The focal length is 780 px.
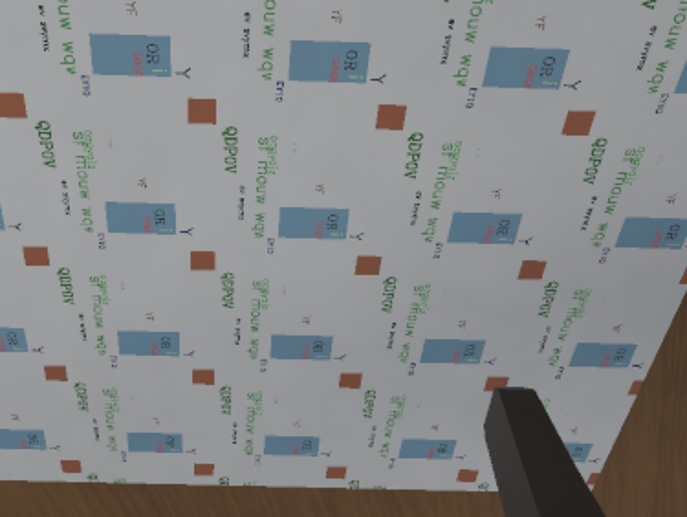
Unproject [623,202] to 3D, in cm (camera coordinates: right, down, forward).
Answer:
(8.4, -1.7, 24.9)

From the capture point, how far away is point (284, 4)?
20.0cm

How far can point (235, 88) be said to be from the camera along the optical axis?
21.3cm

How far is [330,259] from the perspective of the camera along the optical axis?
25.3 cm

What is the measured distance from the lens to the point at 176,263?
0.814ft

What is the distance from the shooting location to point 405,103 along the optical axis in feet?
0.726

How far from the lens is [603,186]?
24.5 centimetres

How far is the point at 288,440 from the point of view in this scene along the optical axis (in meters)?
0.306

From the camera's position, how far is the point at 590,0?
209 millimetres

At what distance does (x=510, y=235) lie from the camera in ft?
0.831
